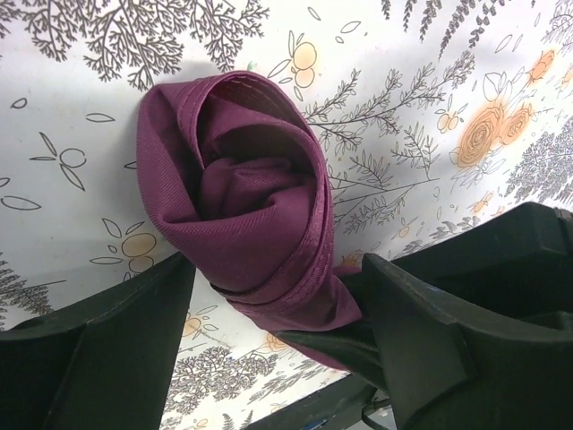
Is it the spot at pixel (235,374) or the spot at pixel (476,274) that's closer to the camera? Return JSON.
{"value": "spot at pixel (476,274)"}

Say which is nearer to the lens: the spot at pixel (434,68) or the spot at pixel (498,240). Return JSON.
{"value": "spot at pixel (498,240)"}

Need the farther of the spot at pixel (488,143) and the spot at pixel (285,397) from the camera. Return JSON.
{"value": "spot at pixel (285,397)"}

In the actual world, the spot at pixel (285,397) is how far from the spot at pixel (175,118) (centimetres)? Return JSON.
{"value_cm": 25.1}

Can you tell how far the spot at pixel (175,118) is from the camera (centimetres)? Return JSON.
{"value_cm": 10.5}

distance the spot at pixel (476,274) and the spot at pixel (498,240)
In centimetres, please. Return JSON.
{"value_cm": 1.5}

